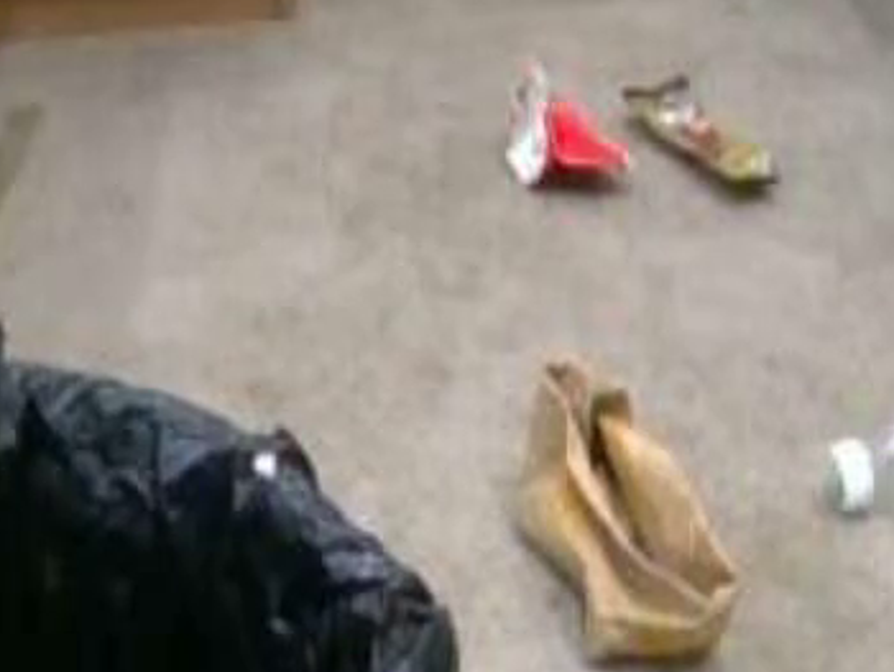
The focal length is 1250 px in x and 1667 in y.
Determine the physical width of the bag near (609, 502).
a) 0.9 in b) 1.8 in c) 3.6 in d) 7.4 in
c)
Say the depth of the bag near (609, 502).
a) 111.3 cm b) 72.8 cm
b)
